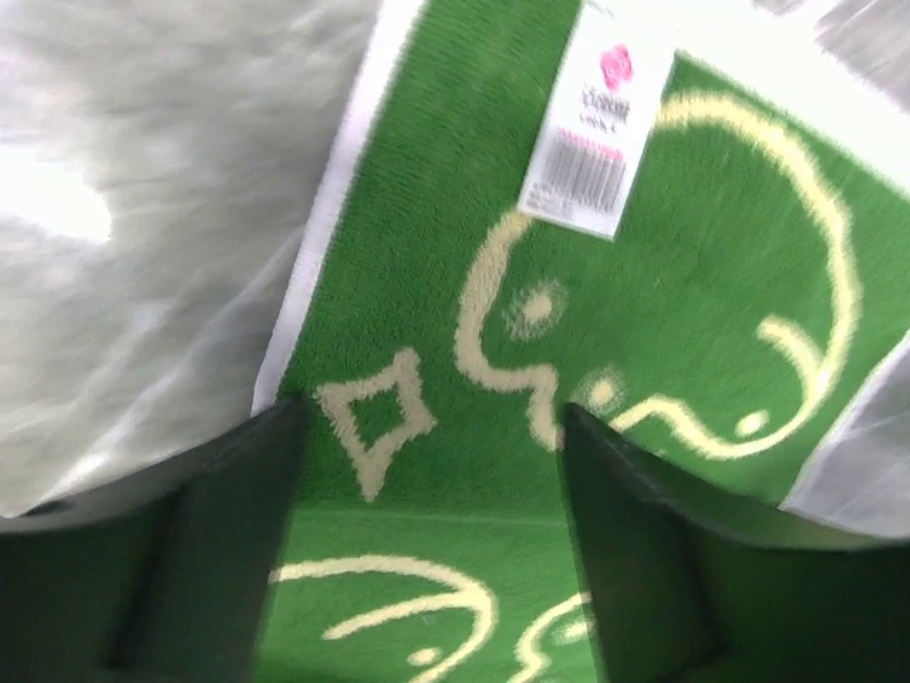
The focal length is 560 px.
What's the remaining forward stroke to the green towel at <718, 330>? Round it. 0.05 m
Would the gripper still be short of the small white tag at <614, 70> after advancing 0.1 m in the direction it points? No
The gripper must shift which way to line up with the green towel at <718, 330>, left or right? Right
